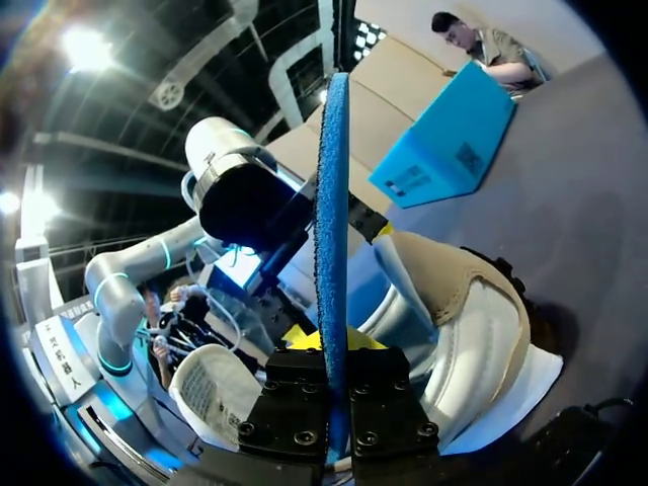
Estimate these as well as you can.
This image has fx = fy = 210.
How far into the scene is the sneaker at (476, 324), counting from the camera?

6.2 cm.

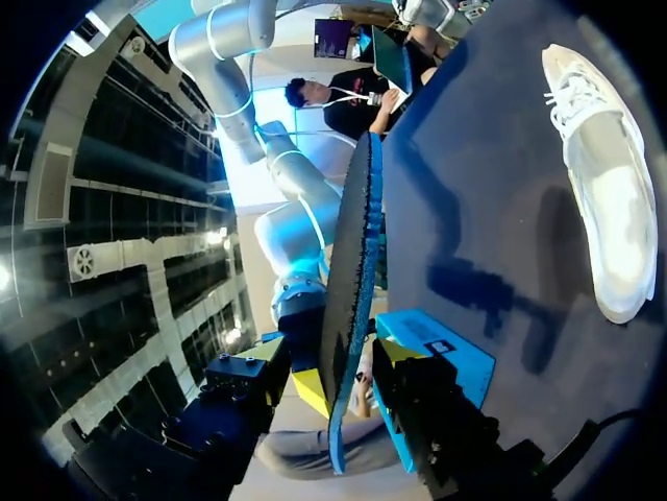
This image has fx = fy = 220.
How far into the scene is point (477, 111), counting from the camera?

27.9 cm.

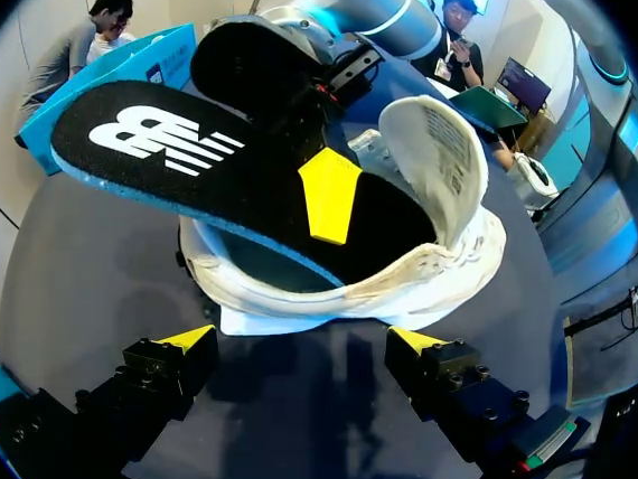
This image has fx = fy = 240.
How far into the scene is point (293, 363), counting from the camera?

16.8 cm.

